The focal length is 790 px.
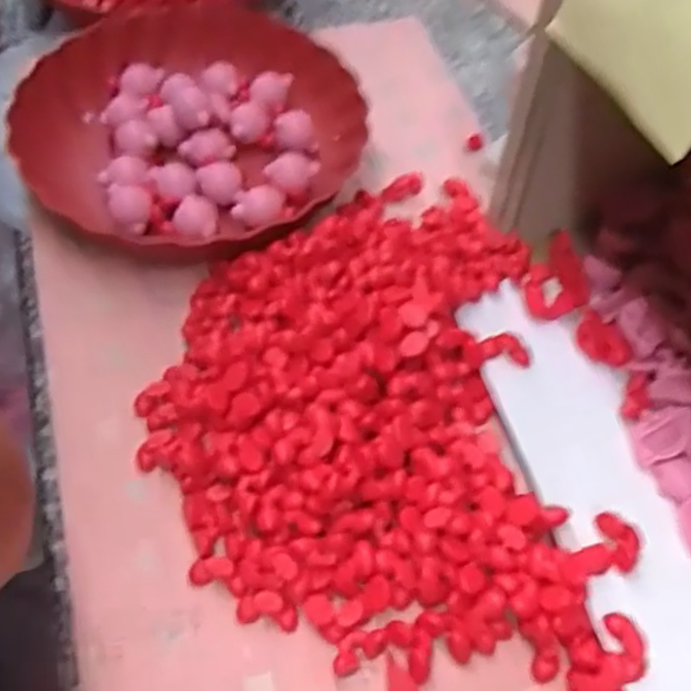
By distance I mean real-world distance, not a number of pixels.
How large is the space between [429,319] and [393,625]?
16.5cm

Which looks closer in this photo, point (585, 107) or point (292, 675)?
point (292, 675)

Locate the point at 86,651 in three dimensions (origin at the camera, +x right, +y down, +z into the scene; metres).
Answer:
(-0.128, 0.151, 0.391)

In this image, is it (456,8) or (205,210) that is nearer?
(205,210)

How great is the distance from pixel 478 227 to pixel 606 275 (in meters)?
0.086

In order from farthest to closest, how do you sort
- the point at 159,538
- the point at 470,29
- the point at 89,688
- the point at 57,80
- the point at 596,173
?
the point at 470,29 > the point at 57,80 > the point at 596,173 > the point at 159,538 > the point at 89,688

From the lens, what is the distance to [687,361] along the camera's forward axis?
1.481ft

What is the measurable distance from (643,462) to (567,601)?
100 mm

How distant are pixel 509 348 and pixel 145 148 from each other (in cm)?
30.3

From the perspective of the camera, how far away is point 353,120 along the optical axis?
0.594 meters

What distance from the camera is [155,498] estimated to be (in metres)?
0.440

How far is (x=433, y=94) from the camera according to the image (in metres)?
0.653

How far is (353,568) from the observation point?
399 mm

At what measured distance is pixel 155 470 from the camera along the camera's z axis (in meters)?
0.446

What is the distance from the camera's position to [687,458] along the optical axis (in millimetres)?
429

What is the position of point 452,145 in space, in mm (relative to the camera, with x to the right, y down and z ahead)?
(83, -154, 612)

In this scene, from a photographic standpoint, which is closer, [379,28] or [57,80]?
[57,80]

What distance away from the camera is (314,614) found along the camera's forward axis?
1.297ft

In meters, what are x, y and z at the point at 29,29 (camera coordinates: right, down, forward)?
(-0.292, -0.292, 0.731)

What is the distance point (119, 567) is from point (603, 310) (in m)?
0.318

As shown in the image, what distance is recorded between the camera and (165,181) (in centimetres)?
54.9

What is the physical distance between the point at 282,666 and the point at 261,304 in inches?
8.35

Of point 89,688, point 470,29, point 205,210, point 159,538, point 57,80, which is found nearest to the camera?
point 89,688
